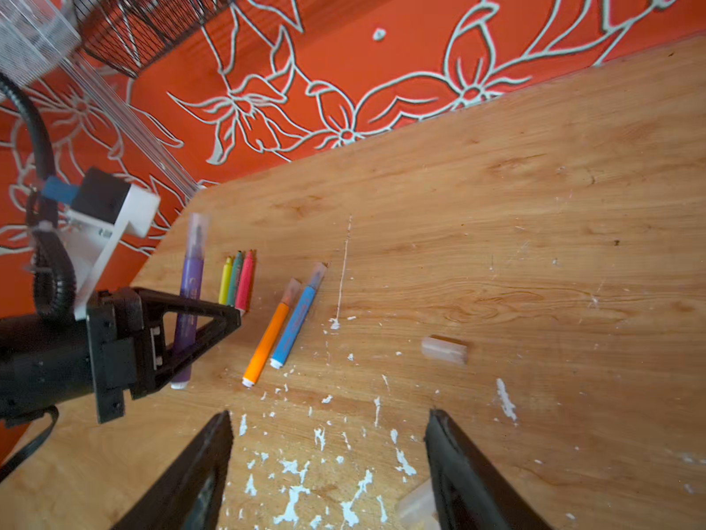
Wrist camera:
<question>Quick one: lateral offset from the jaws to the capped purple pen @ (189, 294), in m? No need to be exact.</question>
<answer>Left 0.11m.</answer>
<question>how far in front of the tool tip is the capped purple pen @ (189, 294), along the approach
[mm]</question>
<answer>Approximately 141mm.</answer>
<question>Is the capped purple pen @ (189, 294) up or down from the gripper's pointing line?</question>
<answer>Down.</answer>
